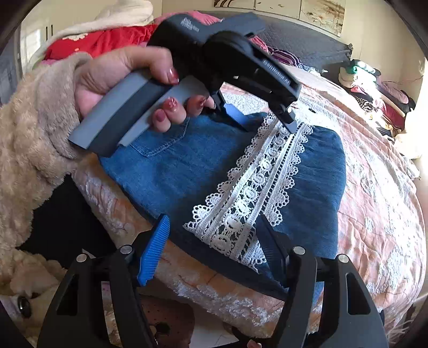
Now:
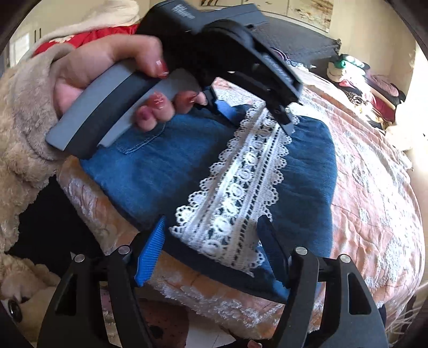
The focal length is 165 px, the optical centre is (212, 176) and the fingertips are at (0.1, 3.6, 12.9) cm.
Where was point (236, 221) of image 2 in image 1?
[248, 220]
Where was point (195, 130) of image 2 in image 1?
[214, 137]
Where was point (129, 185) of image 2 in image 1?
[151, 188]
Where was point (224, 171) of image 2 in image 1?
[239, 176]
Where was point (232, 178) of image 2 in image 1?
[246, 182]
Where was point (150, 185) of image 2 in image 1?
[172, 189]
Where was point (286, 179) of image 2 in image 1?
[297, 184]
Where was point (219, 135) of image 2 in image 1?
[238, 142]
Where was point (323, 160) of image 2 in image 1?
[332, 169]
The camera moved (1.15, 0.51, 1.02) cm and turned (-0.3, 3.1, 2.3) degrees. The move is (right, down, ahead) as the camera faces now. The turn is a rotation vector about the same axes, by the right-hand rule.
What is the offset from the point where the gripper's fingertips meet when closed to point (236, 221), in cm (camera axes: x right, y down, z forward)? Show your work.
In image 1: (248, 220)
Lens distortion: too large to triangulate
Depth by eye: about 12.2 cm
Right of the camera: about 1.9 cm
Down from the camera: about 3.5 cm
Offset = (right, down, depth) - fingertips = (1.9, 3.5, 12.2) - (0.1, 3.6, 12.9) = (1.8, -0.1, -0.7) cm
Between the fingers? yes
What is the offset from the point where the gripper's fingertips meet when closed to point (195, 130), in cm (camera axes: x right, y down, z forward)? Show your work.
In image 1: (214, 137)
Lens distortion: small
Without the rotation = (214, 137) rotated by (0.3, -3.1, -2.3) degrees = (203, 136)
Parallax in x = 203 - 195 = 8 px, too small to triangulate
Depth by eye: about 19.4 cm
Right of the camera: about -2.1 cm
Down from the camera: about -5.6 cm
Offset = (right, down, depth) - fingertips = (-2.1, -5.6, 19.4) - (0.1, 3.6, 12.9) = (-2.2, -9.2, 6.5) cm
Between the fingers? no
